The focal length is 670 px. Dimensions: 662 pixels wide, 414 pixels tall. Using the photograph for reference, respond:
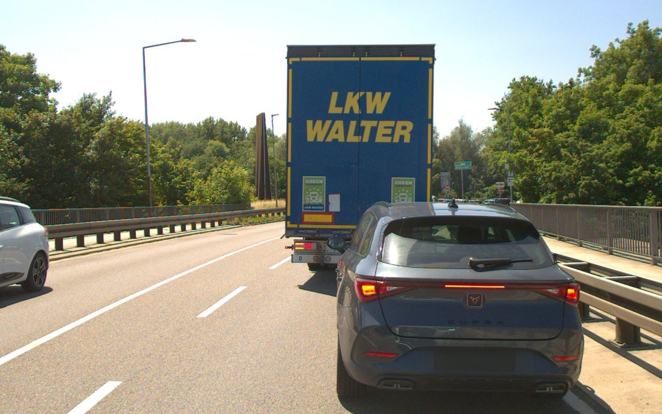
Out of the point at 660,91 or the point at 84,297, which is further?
the point at 660,91

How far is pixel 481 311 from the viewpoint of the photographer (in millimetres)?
4188

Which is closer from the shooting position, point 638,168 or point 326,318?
point 326,318

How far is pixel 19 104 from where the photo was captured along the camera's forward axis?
105ft

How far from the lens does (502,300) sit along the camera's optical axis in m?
4.20

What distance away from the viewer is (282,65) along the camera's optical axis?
11.5 meters

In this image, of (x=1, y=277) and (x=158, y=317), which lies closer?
(x=158, y=317)

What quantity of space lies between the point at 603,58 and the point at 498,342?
66397 millimetres

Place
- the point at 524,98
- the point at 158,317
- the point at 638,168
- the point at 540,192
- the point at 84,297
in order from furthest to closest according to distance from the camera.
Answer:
1. the point at 524,98
2. the point at 540,192
3. the point at 638,168
4. the point at 84,297
5. the point at 158,317

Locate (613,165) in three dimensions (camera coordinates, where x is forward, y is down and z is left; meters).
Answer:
(43.70, -2.56, -18.53)

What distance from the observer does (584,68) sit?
66.9 m

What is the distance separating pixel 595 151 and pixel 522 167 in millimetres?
7379

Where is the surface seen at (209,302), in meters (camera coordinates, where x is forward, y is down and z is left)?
(9.59, 1.30, 1.75)

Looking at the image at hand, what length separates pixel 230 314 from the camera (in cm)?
863

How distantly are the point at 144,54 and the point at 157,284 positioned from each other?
23296 mm

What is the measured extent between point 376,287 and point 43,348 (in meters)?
4.08

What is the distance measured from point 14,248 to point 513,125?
5074 cm

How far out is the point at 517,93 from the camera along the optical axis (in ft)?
193

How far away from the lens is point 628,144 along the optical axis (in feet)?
142

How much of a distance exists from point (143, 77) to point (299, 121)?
2282cm

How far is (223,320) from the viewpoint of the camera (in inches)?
316

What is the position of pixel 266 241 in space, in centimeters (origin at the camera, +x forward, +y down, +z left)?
(2283, 114, 222)

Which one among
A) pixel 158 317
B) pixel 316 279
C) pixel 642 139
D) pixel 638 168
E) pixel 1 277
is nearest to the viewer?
pixel 158 317
